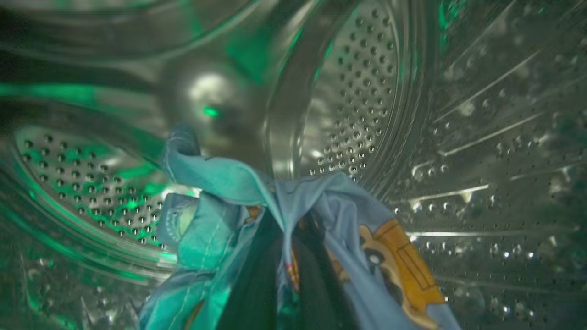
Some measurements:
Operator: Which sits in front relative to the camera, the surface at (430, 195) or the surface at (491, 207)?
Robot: surface at (491, 207)
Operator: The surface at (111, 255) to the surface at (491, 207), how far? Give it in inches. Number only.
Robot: 16.0
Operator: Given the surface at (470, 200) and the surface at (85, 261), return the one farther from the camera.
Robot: surface at (85, 261)
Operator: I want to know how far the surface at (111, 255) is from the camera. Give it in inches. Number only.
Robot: 10.4
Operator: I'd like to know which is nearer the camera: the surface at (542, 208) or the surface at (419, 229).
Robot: surface at (542, 208)
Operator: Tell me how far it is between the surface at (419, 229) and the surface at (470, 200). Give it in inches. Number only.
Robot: 2.5
